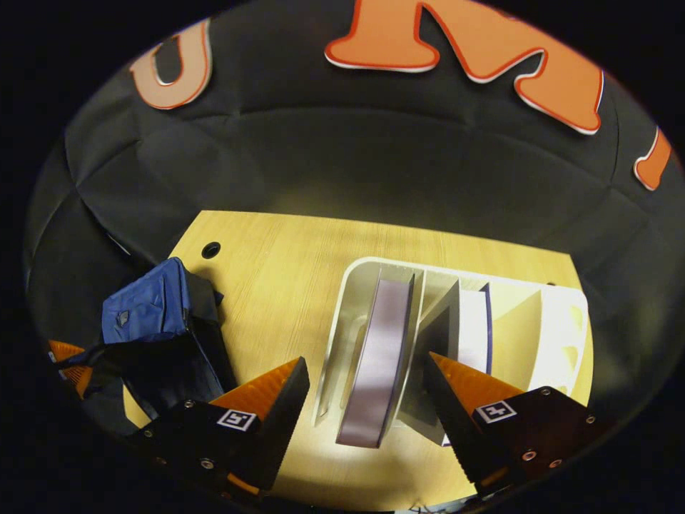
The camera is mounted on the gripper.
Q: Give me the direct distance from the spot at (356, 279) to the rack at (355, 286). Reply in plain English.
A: Going straight from the spot at (356, 279) to the rack at (355, 286) covers 1.4 cm.
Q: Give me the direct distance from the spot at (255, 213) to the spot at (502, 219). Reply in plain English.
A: Going straight from the spot at (255, 213) to the spot at (502, 219) covers 58.8 cm.
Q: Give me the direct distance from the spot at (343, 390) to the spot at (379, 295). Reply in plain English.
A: Going straight from the spot at (343, 390) to the spot at (379, 295) covers 24.6 cm.
